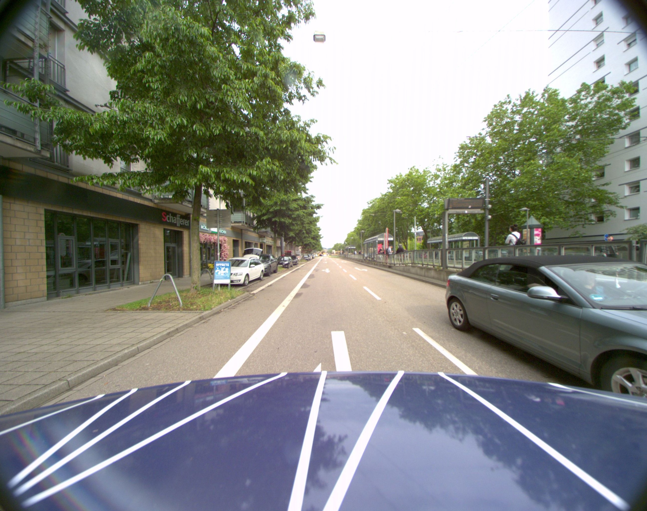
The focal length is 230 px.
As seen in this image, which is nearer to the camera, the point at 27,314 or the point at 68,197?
the point at 27,314

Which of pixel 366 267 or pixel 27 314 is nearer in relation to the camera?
pixel 27 314

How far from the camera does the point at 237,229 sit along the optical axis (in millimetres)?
23091

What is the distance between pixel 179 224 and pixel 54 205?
249 inches

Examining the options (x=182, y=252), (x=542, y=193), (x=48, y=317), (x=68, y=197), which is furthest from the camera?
(x=542, y=193)

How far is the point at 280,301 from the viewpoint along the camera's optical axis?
8.48 metres

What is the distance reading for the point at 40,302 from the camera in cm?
712

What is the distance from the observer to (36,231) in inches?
277

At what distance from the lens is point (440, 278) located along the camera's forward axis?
10449 millimetres

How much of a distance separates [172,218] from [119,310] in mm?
7939

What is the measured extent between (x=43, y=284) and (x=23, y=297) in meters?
0.56

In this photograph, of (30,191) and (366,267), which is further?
(366,267)

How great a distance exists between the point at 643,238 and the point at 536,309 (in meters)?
33.0

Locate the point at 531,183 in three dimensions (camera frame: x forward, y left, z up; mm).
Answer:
(28950, -26271, 9442)

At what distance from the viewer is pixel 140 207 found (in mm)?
10829

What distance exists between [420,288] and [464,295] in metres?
6.33

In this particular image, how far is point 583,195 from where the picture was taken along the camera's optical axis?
84.3ft

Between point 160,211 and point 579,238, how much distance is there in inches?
1765

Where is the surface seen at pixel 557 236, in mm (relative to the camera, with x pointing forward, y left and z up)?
(33784, -34532, 3251)

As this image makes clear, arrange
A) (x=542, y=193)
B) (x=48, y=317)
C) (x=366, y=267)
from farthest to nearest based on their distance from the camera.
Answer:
(x=542, y=193) → (x=366, y=267) → (x=48, y=317)

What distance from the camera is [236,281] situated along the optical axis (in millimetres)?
11111

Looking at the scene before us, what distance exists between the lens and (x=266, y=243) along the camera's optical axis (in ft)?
113

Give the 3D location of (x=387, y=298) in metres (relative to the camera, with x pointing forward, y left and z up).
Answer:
(8.38, -2.30, -1.48)
